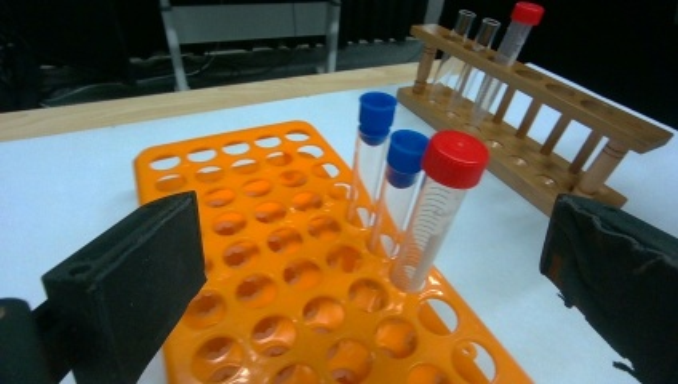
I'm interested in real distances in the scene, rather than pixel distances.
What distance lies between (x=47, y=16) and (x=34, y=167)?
161.8 cm

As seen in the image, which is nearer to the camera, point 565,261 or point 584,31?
point 565,261

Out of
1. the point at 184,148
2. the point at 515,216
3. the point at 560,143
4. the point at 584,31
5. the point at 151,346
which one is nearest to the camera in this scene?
the point at 151,346

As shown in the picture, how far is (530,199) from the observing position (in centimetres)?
29.5

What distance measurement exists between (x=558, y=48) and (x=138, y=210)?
1.192 m

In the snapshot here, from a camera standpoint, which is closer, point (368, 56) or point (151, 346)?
point (151, 346)

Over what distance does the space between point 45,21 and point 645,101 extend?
2070 millimetres

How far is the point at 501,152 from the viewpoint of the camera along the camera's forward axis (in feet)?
1.064

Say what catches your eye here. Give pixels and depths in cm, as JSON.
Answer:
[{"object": "orange plastic rack", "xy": [264, 264], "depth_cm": 16.5}, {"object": "red screw cap", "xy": [456, 160], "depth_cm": 11.2}]

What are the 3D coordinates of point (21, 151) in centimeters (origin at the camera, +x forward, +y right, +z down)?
(28.5, -26.3, -3.5)

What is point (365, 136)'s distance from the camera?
0.512 ft

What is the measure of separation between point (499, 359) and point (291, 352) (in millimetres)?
84

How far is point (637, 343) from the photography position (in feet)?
0.203

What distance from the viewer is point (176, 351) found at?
0.431 feet

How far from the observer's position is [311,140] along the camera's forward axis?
0.251 m

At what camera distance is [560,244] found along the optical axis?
7.7 centimetres

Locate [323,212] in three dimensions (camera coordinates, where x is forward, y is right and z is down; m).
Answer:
(0.195, -0.009, 0.011)

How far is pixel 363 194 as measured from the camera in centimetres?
18.2
